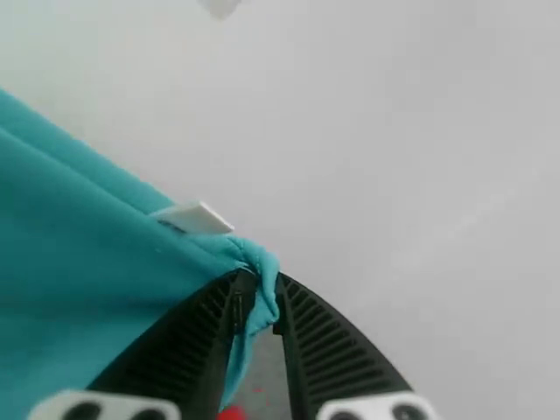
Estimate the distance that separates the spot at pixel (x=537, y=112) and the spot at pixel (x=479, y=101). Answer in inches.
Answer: 2.5 in
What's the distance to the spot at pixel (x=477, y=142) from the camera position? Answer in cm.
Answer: Around 49.7 cm.
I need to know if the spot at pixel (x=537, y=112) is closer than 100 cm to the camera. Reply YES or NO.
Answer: YES
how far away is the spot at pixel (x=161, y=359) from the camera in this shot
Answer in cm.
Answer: Roughly 8.7 cm.
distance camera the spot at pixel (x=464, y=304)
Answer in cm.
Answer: The camera is 52.8 cm from the spot at pixel (x=464, y=304).
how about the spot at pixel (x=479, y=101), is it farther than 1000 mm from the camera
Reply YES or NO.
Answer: NO
